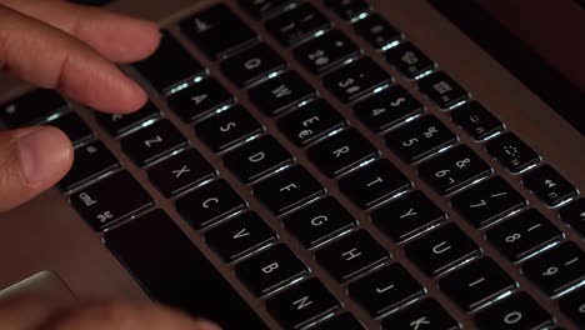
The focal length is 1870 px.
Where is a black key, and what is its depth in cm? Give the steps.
Position in the image: (110, 200)
Edges: (75, 209), (146, 193)
Span in the image = sqrt((146 - 75)^2 + (209 - 193)^2) = 73 px
True span ≈ 1.8 cm
Depth = focal length * true span / span in the image = 1870 * 1.8 / 73 = 46.1 cm
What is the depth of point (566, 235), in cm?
43.5
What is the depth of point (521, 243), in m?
0.43
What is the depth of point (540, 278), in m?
0.43
